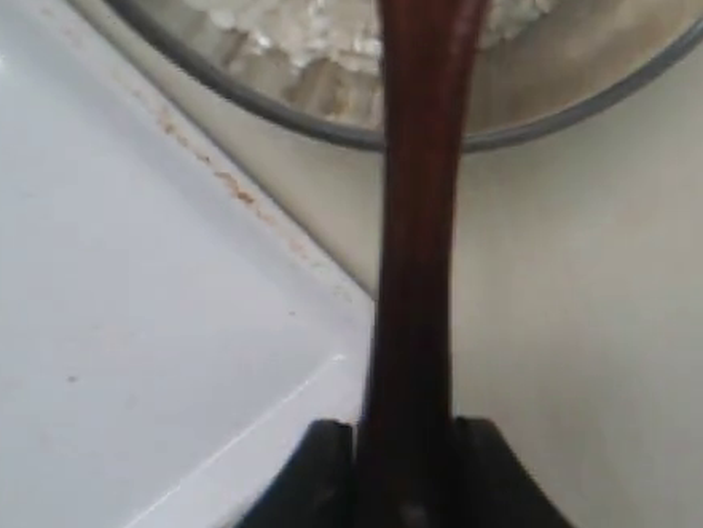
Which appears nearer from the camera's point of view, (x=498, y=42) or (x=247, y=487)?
(x=498, y=42)

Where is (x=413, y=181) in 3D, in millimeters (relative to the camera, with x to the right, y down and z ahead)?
(7, -10, 93)

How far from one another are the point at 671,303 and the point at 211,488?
17.3 cm

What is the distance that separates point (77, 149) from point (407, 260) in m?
0.117

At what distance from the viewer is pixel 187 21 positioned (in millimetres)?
124

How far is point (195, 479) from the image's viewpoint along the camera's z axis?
0.254m

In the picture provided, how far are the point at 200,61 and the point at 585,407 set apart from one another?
0.755ft

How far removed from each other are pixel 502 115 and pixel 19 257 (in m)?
0.123

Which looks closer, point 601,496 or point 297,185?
point 297,185

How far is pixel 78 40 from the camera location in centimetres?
16.5

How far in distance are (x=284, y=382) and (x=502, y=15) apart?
0.440 feet

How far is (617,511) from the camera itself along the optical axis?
346mm

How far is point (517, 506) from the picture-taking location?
3.48 inches

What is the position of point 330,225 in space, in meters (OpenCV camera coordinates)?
(-0.006, -0.011, 0.220)

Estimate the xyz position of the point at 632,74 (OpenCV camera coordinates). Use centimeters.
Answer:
(5.1, -3.5, 14.1)

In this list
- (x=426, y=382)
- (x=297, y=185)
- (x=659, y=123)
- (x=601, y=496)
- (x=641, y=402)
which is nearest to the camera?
(x=426, y=382)

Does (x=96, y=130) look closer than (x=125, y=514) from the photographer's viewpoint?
Yes

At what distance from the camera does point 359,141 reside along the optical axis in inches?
5.18

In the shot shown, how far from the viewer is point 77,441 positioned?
232 mm

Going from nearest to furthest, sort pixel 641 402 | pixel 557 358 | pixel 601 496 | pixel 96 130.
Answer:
pixel 96 130 → pixel 557 358 → pixel 641 402 → pixel 601 496

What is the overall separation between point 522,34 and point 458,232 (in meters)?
0.085

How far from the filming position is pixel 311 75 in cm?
14.2

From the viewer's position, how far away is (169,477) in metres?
0.251
